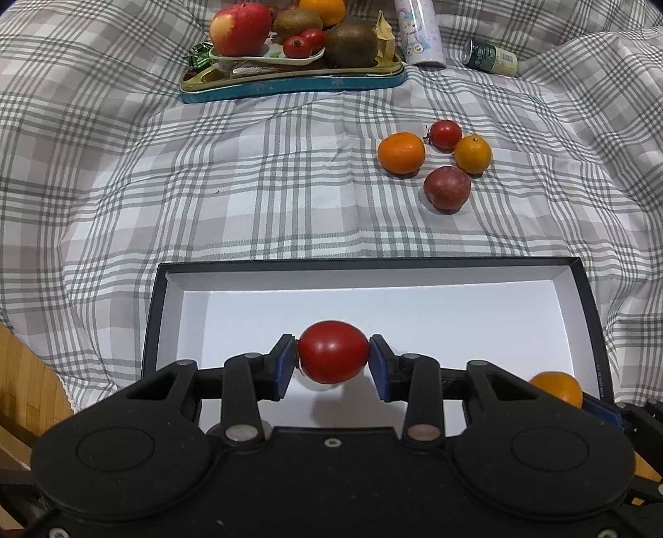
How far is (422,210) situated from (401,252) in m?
0.053

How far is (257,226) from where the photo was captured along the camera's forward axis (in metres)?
0.248

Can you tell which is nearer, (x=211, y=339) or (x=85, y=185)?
(x=211, y=339)

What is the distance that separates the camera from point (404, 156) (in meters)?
0.258

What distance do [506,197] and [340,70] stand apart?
0.247 meters

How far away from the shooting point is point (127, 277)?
21.8 centimetres

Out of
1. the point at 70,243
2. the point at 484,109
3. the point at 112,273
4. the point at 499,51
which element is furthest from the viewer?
the point at 499,51

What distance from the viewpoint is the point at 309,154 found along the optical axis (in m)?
0.284

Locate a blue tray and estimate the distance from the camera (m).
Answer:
[290, 82], 0.329 m

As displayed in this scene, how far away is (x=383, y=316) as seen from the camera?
22.0 centimetres

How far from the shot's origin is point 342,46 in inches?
11.41

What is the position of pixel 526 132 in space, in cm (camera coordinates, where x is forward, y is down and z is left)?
(33.1, -18.8, -26.3)

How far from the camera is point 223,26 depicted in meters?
0.252

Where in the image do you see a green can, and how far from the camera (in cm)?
(493, 58), 39.0 cm

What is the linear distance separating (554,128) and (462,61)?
0.712 feet

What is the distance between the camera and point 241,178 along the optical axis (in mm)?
272

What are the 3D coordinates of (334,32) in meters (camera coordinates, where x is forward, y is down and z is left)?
(0.283, -0.279, -0.001)

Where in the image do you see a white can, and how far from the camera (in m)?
[417,32], 0.355 m

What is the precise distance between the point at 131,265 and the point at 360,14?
542 millimetres

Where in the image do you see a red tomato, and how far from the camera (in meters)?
(334, 350), 0.135 meters

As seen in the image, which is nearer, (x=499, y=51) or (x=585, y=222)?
(x=585, y=222)

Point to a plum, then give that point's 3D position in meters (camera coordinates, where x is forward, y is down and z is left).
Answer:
(448, 188), at (0.239, -0.068, -0.095)
